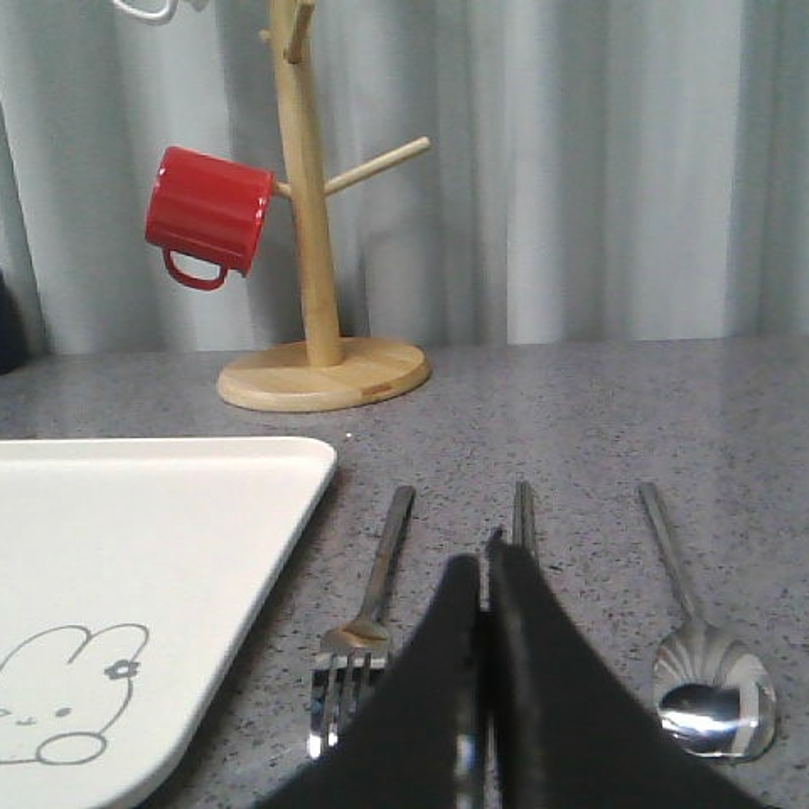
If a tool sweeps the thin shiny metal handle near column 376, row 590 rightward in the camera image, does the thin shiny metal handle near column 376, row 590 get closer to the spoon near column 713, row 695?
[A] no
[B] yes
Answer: B
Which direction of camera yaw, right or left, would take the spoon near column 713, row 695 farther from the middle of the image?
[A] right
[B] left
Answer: B
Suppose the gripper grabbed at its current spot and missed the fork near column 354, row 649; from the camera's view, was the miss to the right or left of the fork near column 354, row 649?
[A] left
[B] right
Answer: B
